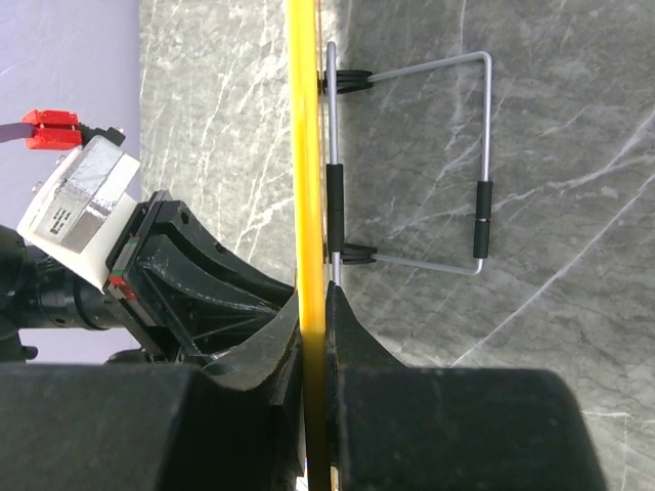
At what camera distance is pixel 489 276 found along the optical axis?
289mm

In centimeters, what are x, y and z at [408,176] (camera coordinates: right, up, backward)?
(5.9, 5.4, -32.4)

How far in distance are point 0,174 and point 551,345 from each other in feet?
2.57

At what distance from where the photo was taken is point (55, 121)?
184mm

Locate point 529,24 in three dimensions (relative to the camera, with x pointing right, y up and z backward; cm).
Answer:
(12.0, 13.5, -24.5)

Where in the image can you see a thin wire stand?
(466, 164)

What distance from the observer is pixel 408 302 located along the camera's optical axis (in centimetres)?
34.3

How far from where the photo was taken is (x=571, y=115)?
237mm

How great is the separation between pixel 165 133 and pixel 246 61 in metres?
0.25

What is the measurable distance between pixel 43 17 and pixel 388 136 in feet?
1.94

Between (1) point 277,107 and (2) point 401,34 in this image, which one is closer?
(2) point 401,34

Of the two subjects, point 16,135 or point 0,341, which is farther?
point 0,341

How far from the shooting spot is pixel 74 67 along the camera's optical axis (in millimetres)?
632

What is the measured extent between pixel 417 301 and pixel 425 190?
92 mm

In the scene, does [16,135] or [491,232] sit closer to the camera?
[16,135]

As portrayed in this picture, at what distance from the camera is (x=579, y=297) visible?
249 mm

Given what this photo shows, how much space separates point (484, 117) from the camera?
27.3cm

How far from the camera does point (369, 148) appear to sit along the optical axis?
1.141ft
